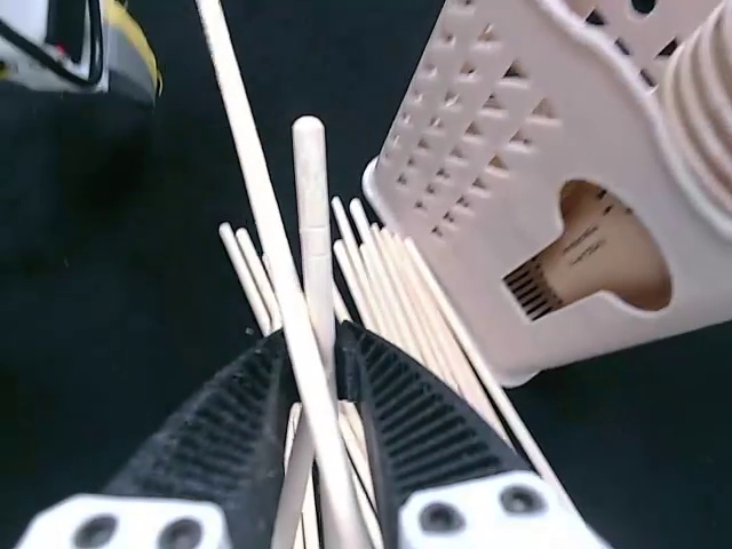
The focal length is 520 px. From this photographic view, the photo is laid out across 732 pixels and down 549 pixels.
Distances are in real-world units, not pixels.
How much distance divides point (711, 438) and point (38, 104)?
39.8 cm

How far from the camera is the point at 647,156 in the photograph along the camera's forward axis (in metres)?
0.142

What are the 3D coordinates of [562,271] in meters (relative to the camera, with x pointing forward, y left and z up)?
(0.198, -0.077, -0.001)

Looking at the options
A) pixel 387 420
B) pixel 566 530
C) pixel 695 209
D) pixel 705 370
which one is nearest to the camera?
pixel 566 530

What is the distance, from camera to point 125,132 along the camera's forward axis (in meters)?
0.269

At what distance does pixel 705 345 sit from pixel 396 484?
0.297 metres

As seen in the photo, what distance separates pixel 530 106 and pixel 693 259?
0.222 ft

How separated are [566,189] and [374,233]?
0.393ft

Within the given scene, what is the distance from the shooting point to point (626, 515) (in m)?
0.259

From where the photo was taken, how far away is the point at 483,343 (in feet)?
0.863

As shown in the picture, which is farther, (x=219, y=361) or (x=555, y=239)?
(x=219, y=361)

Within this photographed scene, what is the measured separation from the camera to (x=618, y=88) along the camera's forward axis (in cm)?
14.1

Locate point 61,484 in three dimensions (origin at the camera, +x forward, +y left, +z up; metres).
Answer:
(0.211, 0.121, -0.088)

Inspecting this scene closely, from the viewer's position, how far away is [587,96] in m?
0.151

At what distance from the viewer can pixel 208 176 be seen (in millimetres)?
271

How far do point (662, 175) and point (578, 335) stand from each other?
79mm

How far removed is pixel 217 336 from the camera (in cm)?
24.5

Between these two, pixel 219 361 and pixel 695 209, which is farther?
pixel 219 361

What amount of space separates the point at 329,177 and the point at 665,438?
229mm

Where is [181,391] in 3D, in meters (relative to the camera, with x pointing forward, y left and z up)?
(0.233, 0.080, -0.055)

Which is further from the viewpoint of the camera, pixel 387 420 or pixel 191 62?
pixel 191 62

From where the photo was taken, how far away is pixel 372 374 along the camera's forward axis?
0.361 feet

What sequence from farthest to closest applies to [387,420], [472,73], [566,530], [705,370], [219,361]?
1. [705,370]
2. [219,361]
3. [472,73]
4. [387,420]
5. [566,530]
